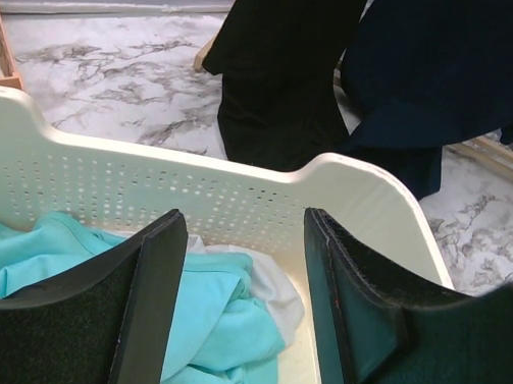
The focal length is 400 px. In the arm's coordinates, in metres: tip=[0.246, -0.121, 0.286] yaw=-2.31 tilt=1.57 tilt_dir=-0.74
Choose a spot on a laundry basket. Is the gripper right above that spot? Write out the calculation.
Laundry basket: pixel (9, 169)
Where the gripper would land: (156, 378)
Error right in the picture ~ -0.138 m
Error up in the picture ~ 0.102 m
Picture right, in the arm's axes = (cos(yaw), sin(yaw)) = (cos(-2.31), sin(-2.31)) = (-0.674, -0.739)
Picture up, in the arm's axes = (-sin(yaw), cos(yaw)) = (0.739, -0.674)
Move = error right * picture right + error up * picture up = -0.138 * (-0.674, -0.739) + 0.102 * (0.739, -0.674) = (0.168, 0.033) m
Target = tip + move = (0.246, -0.121) + (0.168, 0.033) = (0.414, -0.088) m
Length of the move = sqrt(0.168**2 + 0.033**2) = 0.171 m
Lined up (within 0.02 m)? 0.171 >= 0.02, so no
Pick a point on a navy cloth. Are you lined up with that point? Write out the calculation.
Navy cloth: pixel (449, 74)
Where the gripper would land: (156, 378)
Error right in the picture ~ 0.281 m
Error up in the picture ~ 0.317 m
Picture right, in the arm's axes = (cos(yaw), sin(yaw)) = (cos(-2.31), sin(-2.31)) = (-0.674, -0.739)
Picture up, in the arm's axes = (-sin(yaw), cos(yaw)) = (0.739, -0.674)
Move = error right * picture right + error up * picture up = 0.281 * (-0.674, -0.739) + 0.317 * (0.739, -0.674) = (0.045, -0.421) m
Target = tip + move = (0.246, -0.121) + (0.045, -0.421) = (0.291, -0.542) m
Length of the move = sqrt(0.045**2 + (-0.421)**2) = 0.423 m
Lined up (within 0.02 m)? 0.423 >= 0.02, so no
